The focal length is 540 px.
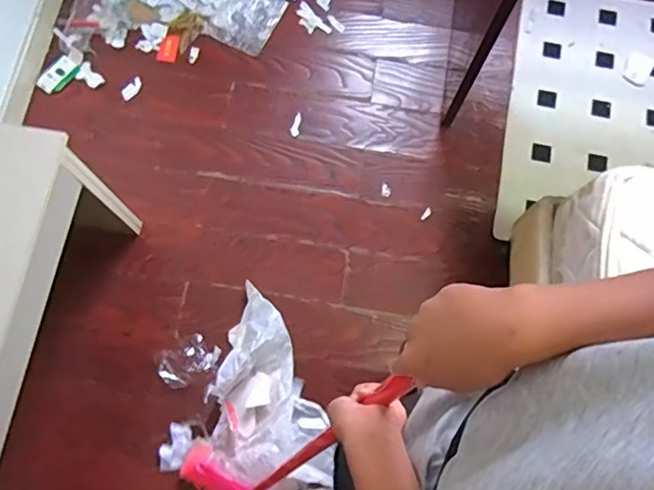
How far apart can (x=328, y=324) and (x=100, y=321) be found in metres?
0.581

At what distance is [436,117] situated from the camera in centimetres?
152.8

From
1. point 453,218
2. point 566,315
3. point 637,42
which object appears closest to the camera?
point 566,315

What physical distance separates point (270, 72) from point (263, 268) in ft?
1.905

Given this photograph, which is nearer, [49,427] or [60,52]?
[49,427]

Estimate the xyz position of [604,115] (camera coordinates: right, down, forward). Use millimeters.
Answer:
(793, -371, 1528)

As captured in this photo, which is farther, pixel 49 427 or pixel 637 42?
pixel 637 42

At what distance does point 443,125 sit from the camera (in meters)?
1.466

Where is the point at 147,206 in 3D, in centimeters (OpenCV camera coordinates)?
(-48.3, -10.4, 143.9)

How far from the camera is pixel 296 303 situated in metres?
1.373

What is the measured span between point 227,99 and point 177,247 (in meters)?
0.441

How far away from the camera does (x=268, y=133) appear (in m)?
1.486

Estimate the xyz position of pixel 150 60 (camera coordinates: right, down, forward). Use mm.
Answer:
(-512, -537, 1556)

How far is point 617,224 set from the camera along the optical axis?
0.883m

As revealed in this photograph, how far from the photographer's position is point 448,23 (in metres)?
1.585

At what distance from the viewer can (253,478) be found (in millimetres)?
1189

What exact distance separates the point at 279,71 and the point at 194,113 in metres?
0.275

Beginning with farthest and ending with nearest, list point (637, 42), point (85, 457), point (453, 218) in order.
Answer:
point (637, 42) → point (453, 218) → point (85, 457)

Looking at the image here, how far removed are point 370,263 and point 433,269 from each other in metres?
0.164

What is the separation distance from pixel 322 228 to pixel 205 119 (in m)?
0.453

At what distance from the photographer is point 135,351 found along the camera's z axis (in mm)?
1338

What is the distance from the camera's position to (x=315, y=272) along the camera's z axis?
1.397 meters

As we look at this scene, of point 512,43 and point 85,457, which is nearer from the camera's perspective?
point 85,457
